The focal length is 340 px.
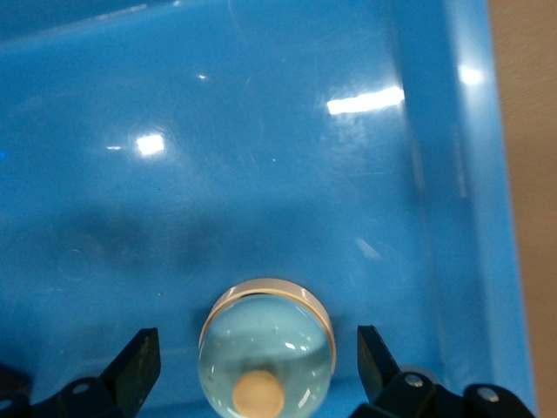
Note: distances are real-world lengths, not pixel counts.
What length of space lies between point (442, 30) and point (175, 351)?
189 millimetres

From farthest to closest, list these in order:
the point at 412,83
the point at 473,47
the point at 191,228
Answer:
the point at 191,228
the point at 412,83
the point at 473,47

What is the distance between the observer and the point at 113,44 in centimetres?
15.4

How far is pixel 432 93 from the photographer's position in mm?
135

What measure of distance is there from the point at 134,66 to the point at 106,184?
57 millimetres

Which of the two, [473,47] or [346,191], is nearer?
[473,47]

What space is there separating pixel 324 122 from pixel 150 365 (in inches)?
5.09

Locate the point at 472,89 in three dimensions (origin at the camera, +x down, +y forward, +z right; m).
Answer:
(-0.045, 0.123, 0.071)

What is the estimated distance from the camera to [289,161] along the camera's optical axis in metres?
0.159

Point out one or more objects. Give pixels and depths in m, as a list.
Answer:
- pale blue bell (265,348): 0.135 m
- tray floor (370,183): 0.159 m

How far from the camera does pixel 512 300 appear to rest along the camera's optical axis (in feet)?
0.435

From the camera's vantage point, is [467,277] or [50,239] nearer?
[467,277]

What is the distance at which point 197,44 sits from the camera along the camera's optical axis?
0.503 ft

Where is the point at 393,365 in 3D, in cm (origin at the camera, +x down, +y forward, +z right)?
(5.3, 11.5, 3.9)

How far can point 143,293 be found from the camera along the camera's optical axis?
0.172 m

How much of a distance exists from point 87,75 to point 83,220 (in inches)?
2.76

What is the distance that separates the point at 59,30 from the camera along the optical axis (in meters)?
0.152

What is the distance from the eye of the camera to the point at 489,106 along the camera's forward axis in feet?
0.407
